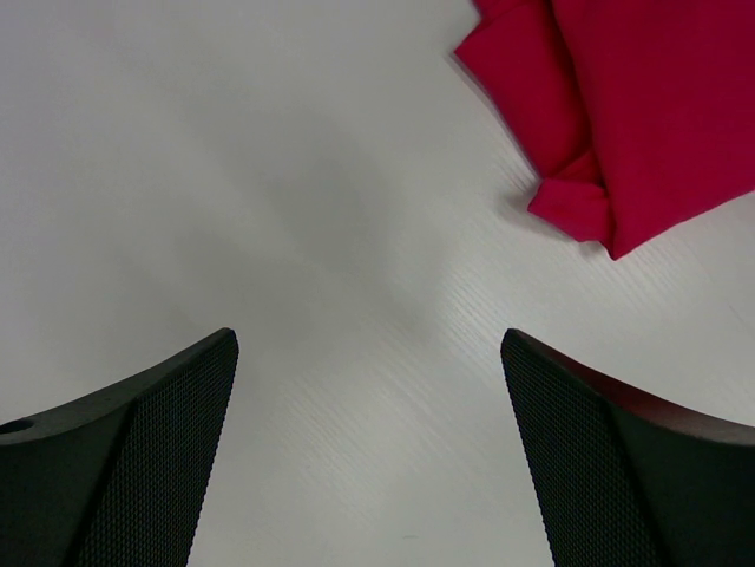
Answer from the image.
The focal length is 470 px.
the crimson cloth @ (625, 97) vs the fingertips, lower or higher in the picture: Higher.
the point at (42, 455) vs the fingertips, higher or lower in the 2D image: Lower.
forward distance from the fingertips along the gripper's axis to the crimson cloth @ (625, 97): 0.13 m.
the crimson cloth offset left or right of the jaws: 0.12 m right.
